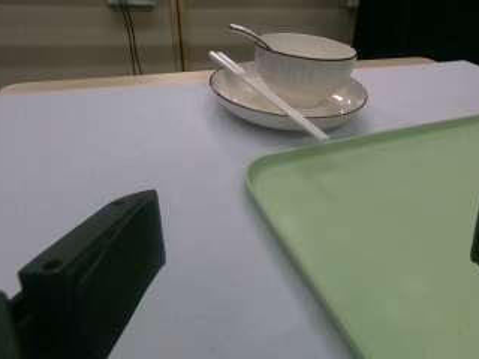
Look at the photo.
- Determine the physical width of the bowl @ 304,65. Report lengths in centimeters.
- 10.1 centimeters
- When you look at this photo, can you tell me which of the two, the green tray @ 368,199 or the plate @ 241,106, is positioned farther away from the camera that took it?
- the plate
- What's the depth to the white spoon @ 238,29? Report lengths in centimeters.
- 33.6 centimeters
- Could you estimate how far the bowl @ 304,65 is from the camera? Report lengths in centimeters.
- 32.2 centimeters
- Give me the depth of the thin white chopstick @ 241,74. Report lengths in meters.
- 0.371 meters
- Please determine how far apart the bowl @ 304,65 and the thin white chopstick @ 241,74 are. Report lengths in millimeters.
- 84 millimeters
